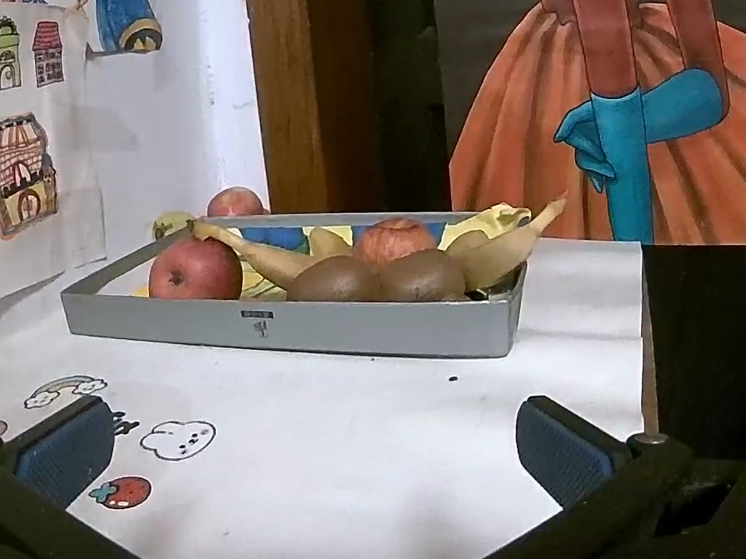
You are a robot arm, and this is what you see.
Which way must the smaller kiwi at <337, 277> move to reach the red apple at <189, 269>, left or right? Left.
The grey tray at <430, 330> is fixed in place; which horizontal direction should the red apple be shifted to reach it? Right.
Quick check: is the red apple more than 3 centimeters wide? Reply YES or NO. YES.
